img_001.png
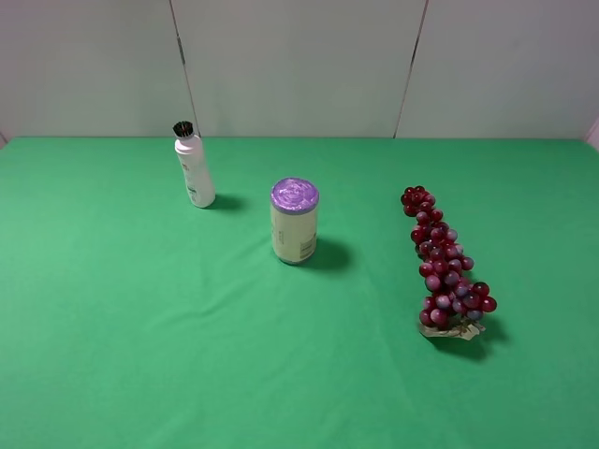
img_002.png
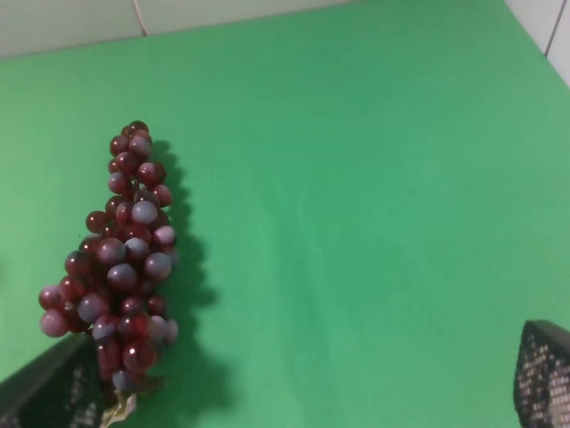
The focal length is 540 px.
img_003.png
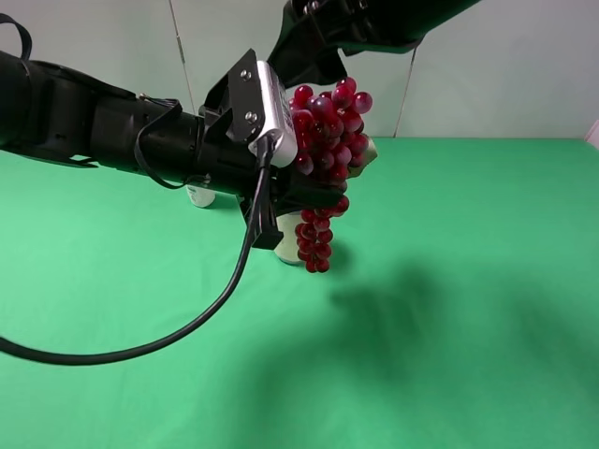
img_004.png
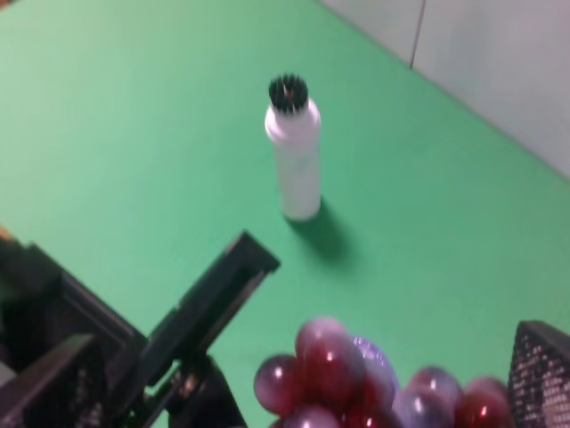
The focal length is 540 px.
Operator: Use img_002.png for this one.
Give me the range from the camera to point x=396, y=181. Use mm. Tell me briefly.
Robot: Somewhere near 462 millimeters.
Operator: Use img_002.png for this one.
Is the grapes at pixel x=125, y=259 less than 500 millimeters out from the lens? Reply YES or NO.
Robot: YES
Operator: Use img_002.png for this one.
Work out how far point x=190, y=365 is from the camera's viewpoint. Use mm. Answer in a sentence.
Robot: Point x=190, y=365 sits about 372 millimeters away.
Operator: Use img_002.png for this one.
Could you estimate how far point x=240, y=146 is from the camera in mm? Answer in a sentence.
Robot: Its depth is about 503 millimeters.
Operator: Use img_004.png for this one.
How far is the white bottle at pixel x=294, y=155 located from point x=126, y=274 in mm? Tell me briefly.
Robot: roughly 179 millimeters
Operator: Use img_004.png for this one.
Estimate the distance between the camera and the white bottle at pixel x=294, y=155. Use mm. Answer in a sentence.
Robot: That's 390 millimeters.
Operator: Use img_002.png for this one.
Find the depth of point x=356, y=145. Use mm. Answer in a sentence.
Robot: That's 493 millimeters.
